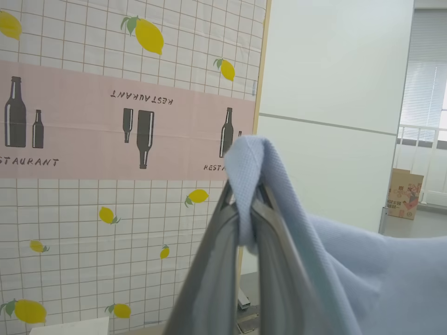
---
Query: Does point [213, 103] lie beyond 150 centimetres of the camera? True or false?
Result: False
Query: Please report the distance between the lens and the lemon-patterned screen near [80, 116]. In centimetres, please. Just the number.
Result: 62.6
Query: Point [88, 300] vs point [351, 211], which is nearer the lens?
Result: point [88, 300]
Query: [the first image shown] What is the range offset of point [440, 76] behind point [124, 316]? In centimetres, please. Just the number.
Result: 201.1
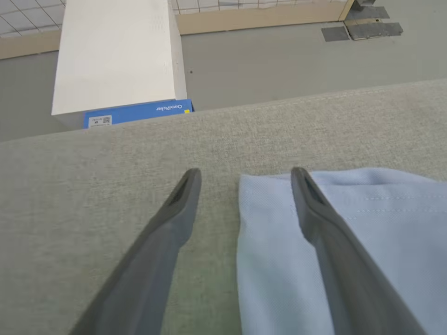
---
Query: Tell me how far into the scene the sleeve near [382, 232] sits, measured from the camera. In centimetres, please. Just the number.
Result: 12.9
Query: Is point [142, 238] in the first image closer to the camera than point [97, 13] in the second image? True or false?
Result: False
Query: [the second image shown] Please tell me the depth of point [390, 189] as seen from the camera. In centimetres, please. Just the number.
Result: 13.8
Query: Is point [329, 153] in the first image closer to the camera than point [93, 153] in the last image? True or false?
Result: False
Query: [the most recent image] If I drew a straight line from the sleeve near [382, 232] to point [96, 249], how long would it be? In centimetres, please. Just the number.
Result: 17.0
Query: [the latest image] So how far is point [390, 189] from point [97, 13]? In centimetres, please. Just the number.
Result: 62.1
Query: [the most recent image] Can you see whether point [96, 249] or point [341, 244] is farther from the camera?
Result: point [96, 249]
